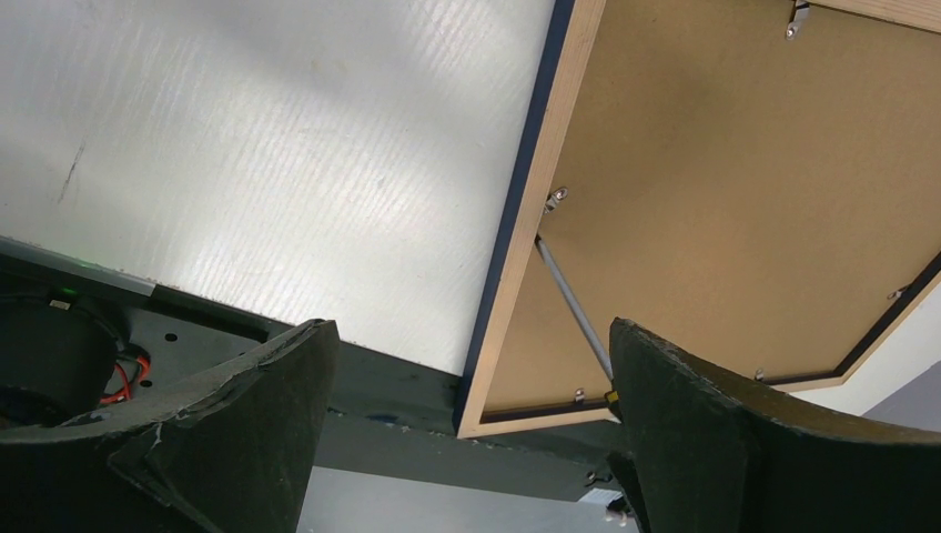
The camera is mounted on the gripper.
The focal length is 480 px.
In the left-right direction, the small metal clip at pixel (555, 197) is displaced from the claw by 4.6 cm to the right.
Counting only the direction the gripper points, the small metal clip at pixel (555, 197) is ahead of the jaw tips by 12.5 cm.
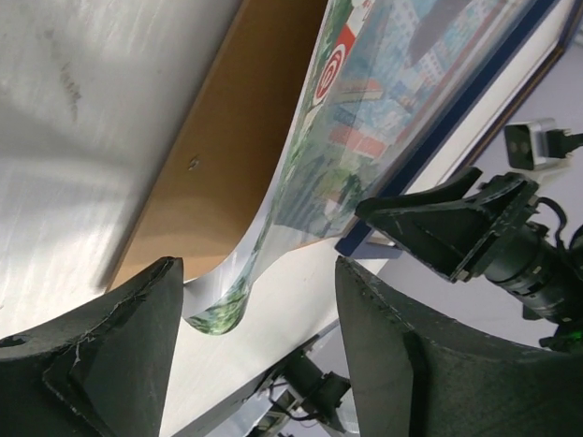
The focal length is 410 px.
In the left-right direction, the board at pixel (235, 147) is displaced from the claw by 1.1 cm to the left.
Counting only the direction the gripper points, the board at pixel (235, 147) is ahead of the jaw tips by 5.6 cm.
